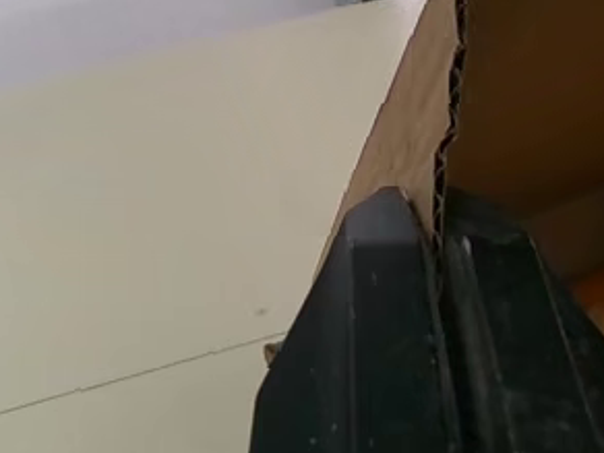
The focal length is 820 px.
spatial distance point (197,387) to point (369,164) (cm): 19.7
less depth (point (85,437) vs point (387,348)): point (387,348)
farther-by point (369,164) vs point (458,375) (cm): 3.6
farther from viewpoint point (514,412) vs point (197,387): point (197,387)
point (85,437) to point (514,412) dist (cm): 23.6
